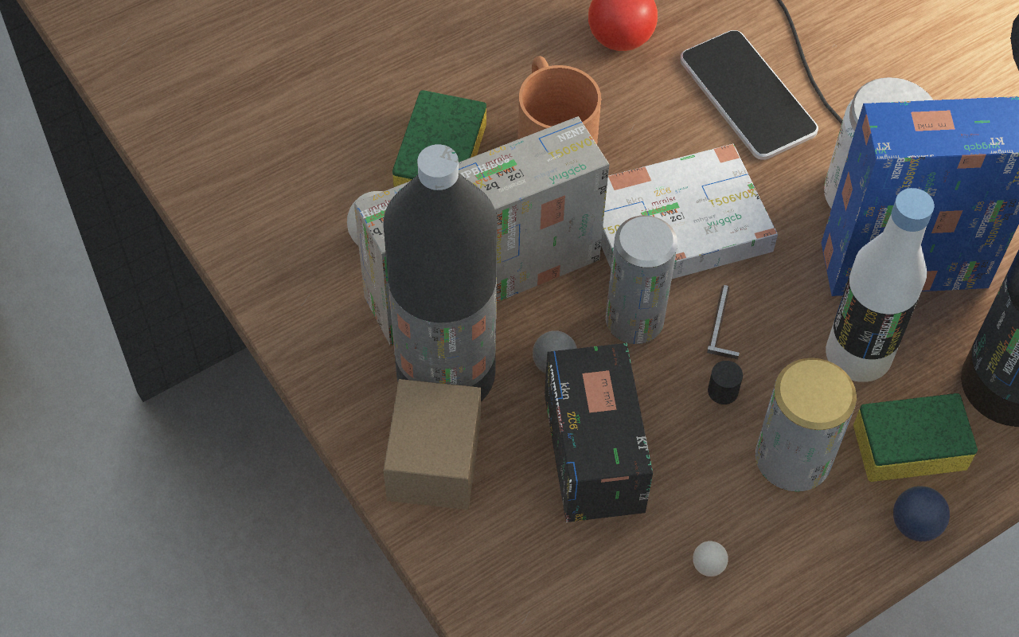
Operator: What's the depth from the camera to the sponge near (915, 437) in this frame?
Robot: ~1.44 m
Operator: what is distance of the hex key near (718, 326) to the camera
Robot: ~1.53 m
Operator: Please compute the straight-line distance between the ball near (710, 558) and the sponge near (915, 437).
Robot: ~0.21 m
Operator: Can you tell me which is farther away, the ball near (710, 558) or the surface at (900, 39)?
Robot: the surface at (900, 39)
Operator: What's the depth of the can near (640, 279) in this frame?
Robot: ~1.43 m
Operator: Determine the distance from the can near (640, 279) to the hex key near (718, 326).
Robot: ~0.13 m
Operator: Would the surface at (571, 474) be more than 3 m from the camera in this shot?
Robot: no
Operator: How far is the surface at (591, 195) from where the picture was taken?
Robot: ~1.47 m
